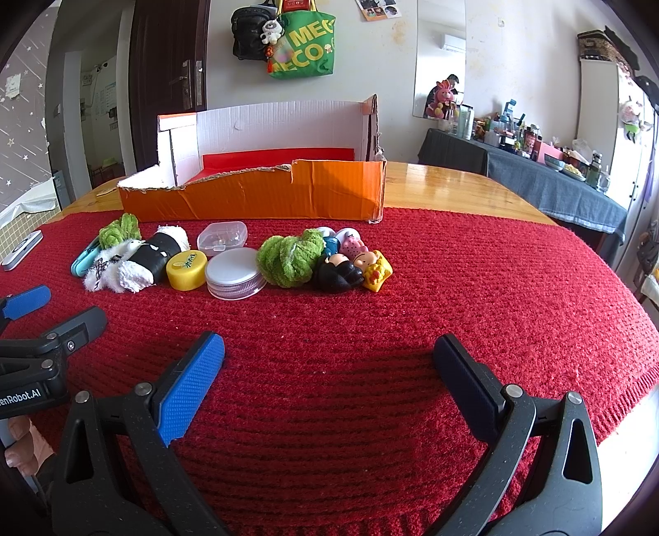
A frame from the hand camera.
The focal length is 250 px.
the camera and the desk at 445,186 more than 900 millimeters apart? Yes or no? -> no
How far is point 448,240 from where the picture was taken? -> 198 millimeters
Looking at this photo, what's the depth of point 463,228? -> 218 millimeters
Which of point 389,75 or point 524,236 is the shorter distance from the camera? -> point 524,236
